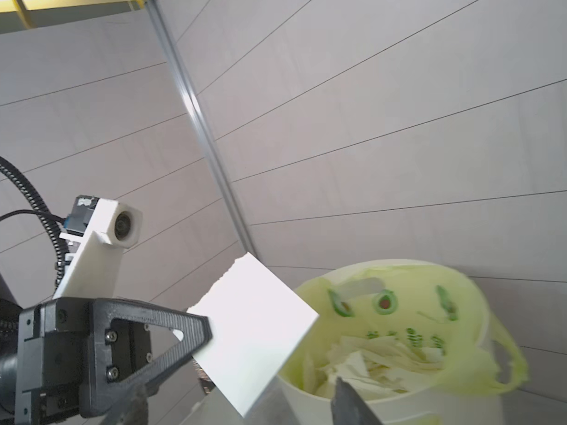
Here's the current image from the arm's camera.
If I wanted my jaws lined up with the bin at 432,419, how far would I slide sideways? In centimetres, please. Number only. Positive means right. 17.4
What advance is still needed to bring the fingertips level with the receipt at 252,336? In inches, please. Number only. 3.2
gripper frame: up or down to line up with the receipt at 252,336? down
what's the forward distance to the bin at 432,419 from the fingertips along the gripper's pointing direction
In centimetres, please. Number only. 11.4
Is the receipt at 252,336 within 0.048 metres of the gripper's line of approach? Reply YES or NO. NO
